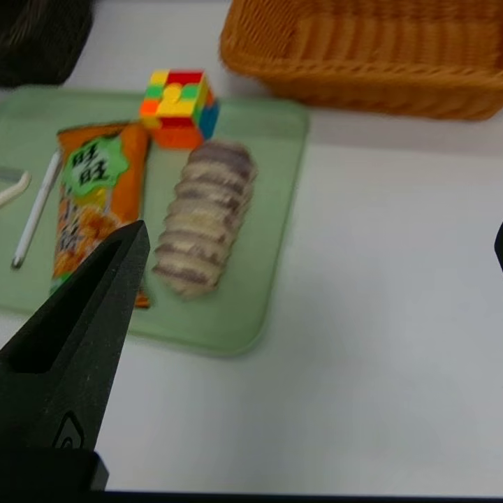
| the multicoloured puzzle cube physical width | 79 millimeters |
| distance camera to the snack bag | 430 millimeters |
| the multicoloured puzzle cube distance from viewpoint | 421 millimeters |
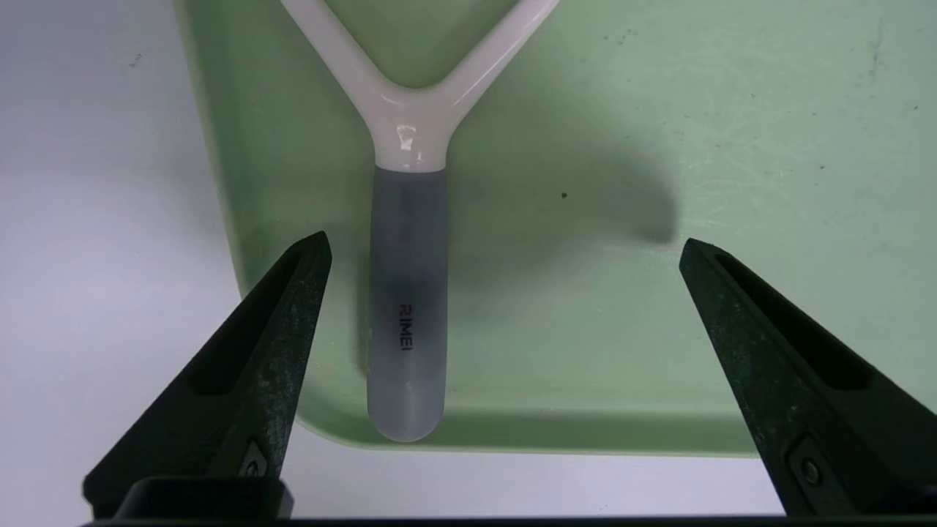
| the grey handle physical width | 21 millimeters |
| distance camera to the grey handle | 115 millimeters |
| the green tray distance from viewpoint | 120 millimeters |
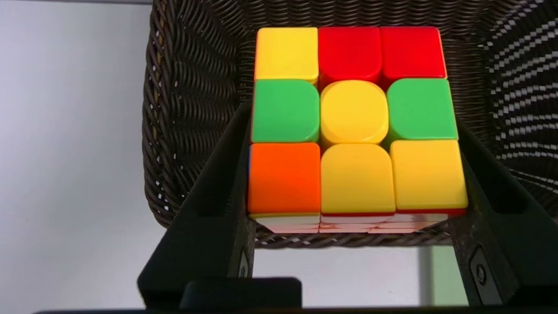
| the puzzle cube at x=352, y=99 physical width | 19 millimeters |
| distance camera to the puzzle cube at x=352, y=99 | 101 millimeters |
